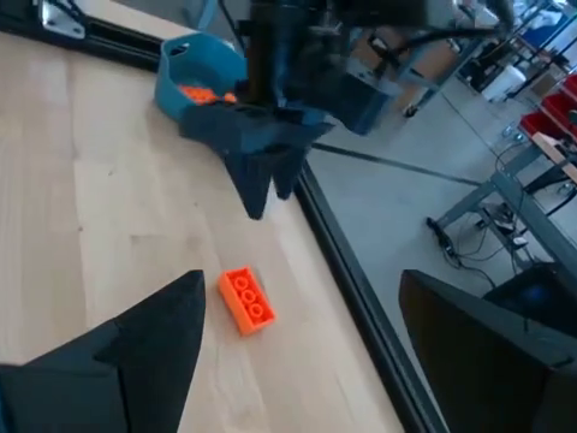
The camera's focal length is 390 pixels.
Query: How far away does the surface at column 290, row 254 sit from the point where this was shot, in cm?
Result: 49.1 centimeters
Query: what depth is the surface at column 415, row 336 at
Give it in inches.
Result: 3.8 inches
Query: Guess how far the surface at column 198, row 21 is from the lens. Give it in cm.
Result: 257.7 centimeters
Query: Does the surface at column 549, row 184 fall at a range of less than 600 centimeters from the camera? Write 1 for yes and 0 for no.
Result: 1
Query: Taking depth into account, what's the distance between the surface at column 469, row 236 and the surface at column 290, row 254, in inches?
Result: 109.8 inches
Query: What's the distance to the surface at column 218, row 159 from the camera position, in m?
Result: 0.531 meters
